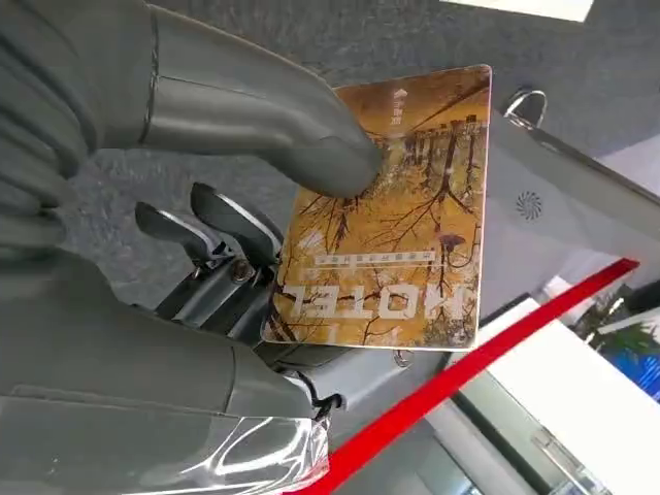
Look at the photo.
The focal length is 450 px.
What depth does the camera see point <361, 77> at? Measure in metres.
1.355
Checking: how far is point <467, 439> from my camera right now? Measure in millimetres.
3623
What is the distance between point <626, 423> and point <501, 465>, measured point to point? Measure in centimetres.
99.0
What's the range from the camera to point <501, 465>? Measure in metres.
3.374
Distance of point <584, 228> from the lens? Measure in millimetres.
1221
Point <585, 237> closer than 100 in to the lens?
yes
